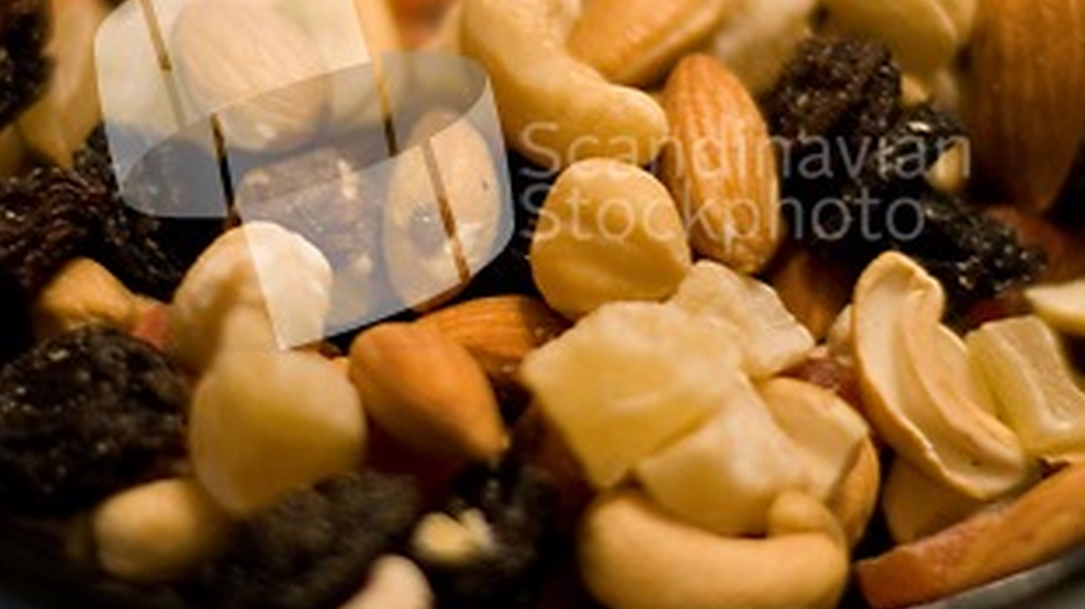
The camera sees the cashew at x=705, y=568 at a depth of 23.1 cm.
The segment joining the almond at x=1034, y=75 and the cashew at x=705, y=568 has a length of 6.6 cm.
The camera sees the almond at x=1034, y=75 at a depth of 27.2 cm.
